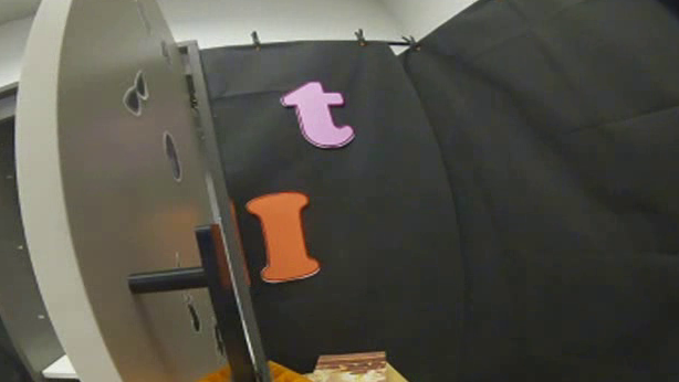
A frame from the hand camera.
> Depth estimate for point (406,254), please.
1.12 meters or so.
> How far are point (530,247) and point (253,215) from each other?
Roughly 0.87 meters in a straight line.
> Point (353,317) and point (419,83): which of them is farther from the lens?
Point (419,83), I'd say.
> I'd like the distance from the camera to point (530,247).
I'd estimate 0.98 meters.
